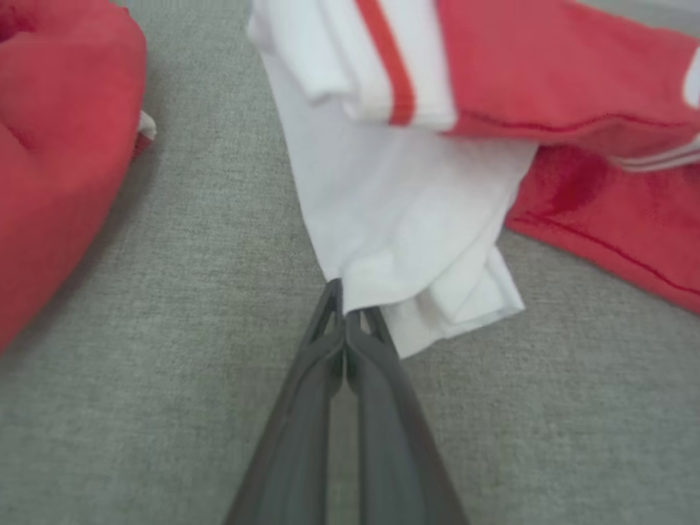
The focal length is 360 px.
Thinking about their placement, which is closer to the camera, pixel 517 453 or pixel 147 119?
pixel 517 453

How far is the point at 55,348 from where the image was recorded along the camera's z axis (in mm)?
98

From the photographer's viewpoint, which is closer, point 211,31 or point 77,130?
point 77,130

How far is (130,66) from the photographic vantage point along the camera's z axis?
4.23 inches

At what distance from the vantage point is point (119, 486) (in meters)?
0.088

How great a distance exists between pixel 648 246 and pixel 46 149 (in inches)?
7.00

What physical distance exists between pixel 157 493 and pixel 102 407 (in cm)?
2.7

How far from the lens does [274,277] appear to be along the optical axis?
11.0 cm

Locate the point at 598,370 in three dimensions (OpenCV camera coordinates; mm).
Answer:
(72, 31, 104)

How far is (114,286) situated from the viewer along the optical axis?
0.348 feet

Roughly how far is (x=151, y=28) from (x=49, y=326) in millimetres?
146

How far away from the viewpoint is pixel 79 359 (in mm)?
98

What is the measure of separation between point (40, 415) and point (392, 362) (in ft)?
0.317

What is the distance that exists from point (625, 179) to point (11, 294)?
179 millimetres

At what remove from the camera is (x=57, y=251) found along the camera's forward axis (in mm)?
89

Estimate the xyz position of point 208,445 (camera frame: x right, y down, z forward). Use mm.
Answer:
(-37, 48, 92)

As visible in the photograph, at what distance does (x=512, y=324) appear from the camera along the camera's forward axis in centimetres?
10.8

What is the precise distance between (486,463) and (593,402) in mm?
36

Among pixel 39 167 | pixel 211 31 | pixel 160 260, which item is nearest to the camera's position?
pixel 39 167

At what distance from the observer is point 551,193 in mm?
119

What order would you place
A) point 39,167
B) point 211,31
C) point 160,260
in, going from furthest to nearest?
point 211,31
point 160,260
point 39,167

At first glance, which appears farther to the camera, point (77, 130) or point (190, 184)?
point (190, 184)

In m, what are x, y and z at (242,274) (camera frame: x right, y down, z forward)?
(-0.034, 0.004, 0.110)
